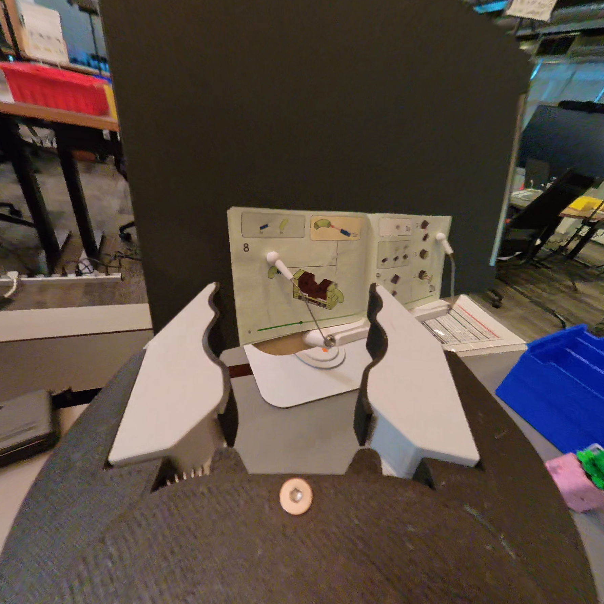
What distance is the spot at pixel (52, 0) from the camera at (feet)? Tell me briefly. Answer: Somewhere near 10.8 feet.
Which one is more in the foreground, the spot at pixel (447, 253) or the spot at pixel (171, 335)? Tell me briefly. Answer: The spot at pixel (171, 335).
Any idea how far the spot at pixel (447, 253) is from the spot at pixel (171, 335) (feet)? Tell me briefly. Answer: Around 1.1 feet, point to point.
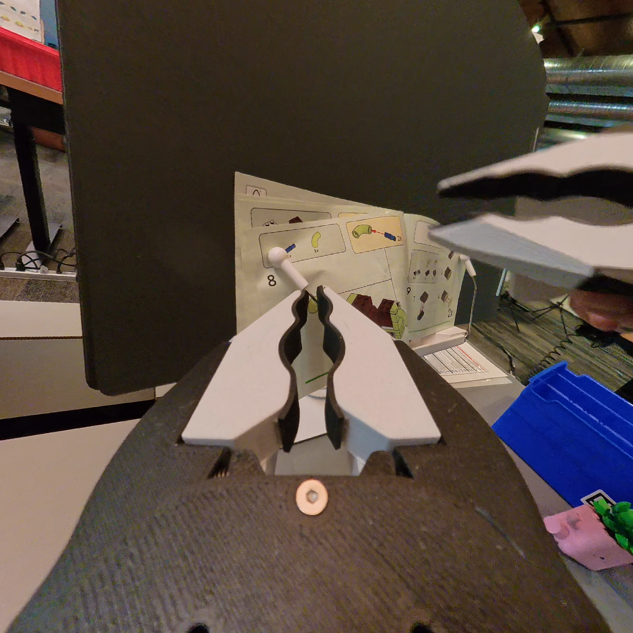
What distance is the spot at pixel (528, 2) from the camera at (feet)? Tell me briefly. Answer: Somewhere near 10.8 feet.
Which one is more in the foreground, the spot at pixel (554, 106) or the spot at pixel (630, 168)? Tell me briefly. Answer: The spot at pixel (630, 168).
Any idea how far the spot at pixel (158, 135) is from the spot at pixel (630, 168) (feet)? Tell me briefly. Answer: Around 0.6 feet, point to point.
